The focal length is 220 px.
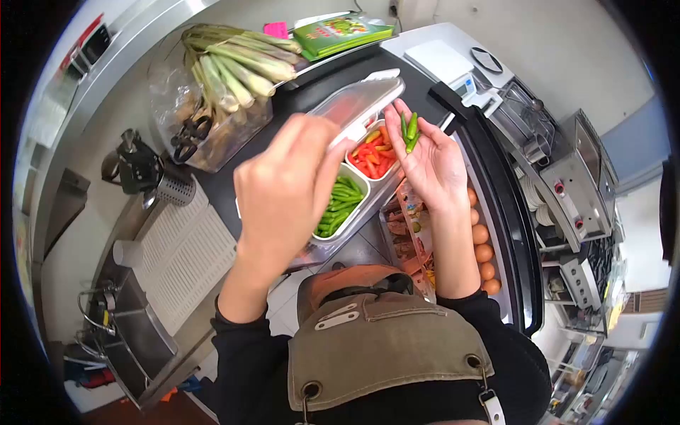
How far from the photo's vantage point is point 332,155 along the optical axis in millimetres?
166

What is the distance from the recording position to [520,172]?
36.64 inches

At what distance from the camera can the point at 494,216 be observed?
36.9cm

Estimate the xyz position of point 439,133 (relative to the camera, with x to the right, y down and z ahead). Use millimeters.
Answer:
(116, -94, 235)

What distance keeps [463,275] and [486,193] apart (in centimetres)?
19.7

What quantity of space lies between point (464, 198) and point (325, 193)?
17.4 cm

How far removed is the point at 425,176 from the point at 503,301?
1.229 ft

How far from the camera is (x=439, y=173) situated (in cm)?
24.0

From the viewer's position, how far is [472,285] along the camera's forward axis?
293 mm

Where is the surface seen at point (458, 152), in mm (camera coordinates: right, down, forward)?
(135, -69, 228)

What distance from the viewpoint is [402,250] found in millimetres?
957

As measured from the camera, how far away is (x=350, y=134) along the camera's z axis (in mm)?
174

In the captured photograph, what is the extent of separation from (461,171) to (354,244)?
1.26m

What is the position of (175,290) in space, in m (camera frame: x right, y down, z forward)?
(-0.582, 0.275, 0.538)

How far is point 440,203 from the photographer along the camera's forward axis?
0.796ft

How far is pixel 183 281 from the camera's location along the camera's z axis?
21.70 inches

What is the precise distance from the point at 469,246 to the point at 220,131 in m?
0.41
